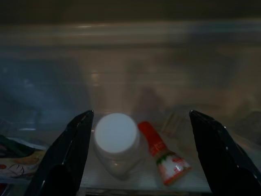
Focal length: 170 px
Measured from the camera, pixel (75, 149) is 2.9 inches away.
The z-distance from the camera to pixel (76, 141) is 3.0 inches.
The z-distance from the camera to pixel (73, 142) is 2.9 inches.
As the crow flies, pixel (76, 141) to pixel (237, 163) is 2.6 inches.
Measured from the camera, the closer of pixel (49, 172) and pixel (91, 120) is pixel (49, 172).
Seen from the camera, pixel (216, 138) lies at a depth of 3.0 inches.
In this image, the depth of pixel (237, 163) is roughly 2.5 inches.
